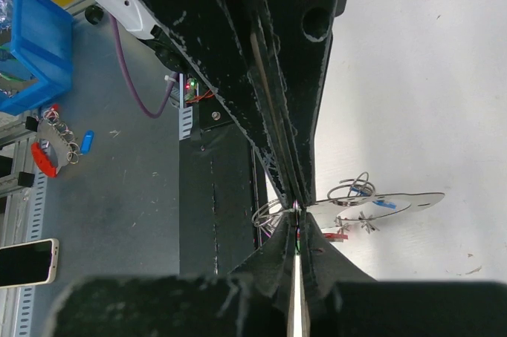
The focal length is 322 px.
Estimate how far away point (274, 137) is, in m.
0.115
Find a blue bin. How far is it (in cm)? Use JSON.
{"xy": [22, 59], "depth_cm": 58.9}
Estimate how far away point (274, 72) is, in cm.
9.6
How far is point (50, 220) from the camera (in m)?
0.612
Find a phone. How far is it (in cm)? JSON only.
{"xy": [26, 262], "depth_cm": 59.1}
